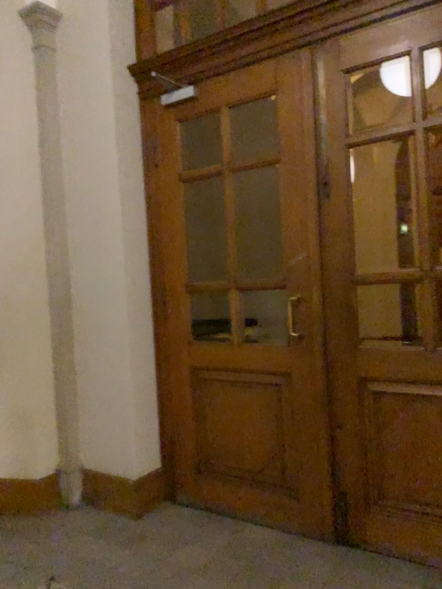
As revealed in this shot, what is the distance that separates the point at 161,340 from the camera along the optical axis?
326cm

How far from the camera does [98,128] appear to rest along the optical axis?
3.12 metres

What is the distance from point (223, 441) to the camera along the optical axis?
3027 millimetres

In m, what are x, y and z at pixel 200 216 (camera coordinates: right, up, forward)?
(-0.12, 0.45, 3.11)

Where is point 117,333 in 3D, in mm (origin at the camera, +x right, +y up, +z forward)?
(-654, -291, 3146)

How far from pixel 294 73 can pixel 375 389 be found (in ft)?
5.60

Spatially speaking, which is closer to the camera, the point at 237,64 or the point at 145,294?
the point at 237,64

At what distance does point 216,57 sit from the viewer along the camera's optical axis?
2848 mm

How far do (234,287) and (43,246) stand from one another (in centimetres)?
135

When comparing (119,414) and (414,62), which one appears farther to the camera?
(119,414)

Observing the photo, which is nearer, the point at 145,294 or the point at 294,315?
the point at 294,315

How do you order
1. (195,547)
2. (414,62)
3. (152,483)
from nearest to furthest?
(414,62) < (195,547) < (152,483)

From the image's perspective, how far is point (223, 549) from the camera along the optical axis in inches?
103

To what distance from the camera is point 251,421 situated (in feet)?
9.53

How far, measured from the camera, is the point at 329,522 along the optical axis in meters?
2.62

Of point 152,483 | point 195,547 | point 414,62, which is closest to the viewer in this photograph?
point 414,62

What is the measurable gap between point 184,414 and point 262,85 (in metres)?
2.04

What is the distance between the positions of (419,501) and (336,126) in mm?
1920

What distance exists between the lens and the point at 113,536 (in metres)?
2.82

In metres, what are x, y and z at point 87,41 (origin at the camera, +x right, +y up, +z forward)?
(-0.87, 1.62, 3.24)

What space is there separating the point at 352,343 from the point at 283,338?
1.23 ft

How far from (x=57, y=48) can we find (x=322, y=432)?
9.57 feet

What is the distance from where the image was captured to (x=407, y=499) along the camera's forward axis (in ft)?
7.99
